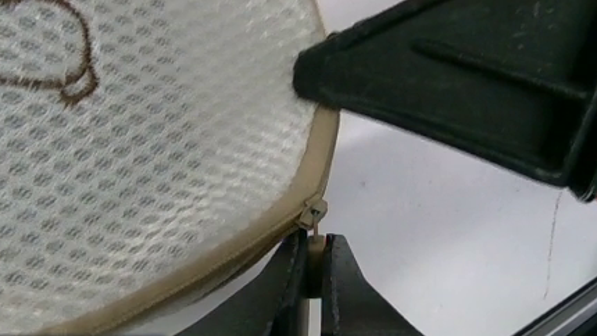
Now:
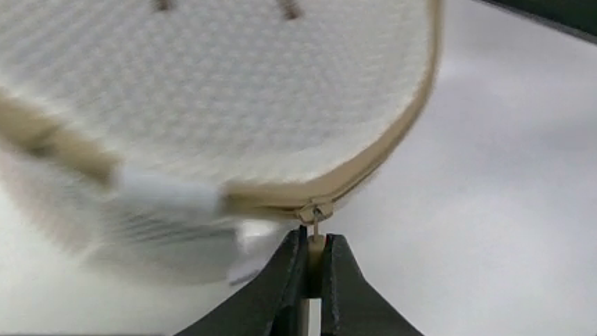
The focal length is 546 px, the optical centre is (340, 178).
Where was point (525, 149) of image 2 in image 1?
hidden
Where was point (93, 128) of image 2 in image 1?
out of view
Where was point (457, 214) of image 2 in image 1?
[361, 215]
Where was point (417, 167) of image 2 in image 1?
hidden
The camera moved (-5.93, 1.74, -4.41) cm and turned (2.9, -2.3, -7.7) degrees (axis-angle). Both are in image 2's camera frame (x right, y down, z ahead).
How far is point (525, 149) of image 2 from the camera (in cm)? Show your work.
Match in image 1: hidden, so can't triangulate
Depth by eye ≈ 42.3 cm
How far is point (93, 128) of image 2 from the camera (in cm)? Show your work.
Match in image 1: out of view, so can't triangulate
Depth by eye ≈ 12.2 cm
